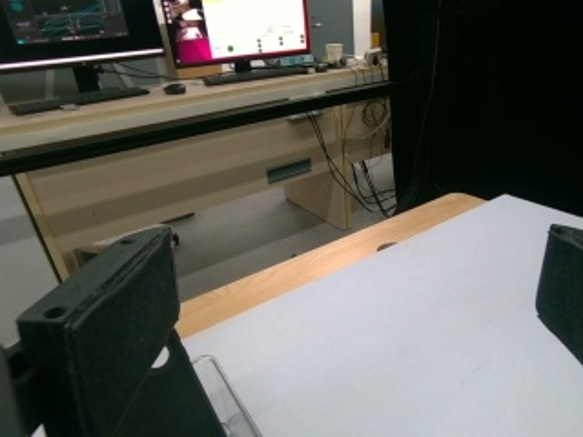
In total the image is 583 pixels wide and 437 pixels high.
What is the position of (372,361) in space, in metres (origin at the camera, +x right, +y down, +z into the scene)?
(0.078, 0.138, 0.376)

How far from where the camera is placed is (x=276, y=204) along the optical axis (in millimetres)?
2275

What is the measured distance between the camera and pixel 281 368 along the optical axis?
38.2 centimetres

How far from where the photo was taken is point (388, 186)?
202.9cm

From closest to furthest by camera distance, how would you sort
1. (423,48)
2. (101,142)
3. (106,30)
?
(101,142)
(423,48)
(106,30)

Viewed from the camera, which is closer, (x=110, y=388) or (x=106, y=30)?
(x=110, y=388)

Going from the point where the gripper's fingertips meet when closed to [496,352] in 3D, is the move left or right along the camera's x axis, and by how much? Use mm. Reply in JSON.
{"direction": "right", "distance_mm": 180}

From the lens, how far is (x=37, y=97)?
1790 mm

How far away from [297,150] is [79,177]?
0.803m

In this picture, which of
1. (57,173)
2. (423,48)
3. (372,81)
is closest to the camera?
(57,173)

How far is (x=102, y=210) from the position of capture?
1.366m

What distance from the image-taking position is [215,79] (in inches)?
63.12

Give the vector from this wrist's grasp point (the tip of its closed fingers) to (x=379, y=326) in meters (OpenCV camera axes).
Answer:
(0.078, 0.108, 0.304)

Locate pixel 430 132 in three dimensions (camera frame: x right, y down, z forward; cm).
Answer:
(54.1, -33.6, 149.8)

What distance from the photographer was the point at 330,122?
5.449ft

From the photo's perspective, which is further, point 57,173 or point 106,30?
point 106,30

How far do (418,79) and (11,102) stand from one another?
5.555 ft

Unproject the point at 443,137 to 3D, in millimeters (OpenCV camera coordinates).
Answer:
(607, -323, 1536)

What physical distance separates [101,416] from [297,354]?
350 mm

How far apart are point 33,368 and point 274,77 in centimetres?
169.0

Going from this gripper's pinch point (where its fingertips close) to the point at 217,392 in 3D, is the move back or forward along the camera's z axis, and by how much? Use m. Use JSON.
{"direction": "forward", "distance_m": 0.185}

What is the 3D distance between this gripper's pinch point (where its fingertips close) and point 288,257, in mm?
1659

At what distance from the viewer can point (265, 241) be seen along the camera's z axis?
191.9 centimetres

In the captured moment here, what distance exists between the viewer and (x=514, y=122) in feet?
4.604

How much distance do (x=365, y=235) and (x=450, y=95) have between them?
1.090 meters

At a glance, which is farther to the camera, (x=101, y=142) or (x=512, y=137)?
(x=512, y=137)

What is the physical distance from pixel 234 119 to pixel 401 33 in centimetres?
70.2
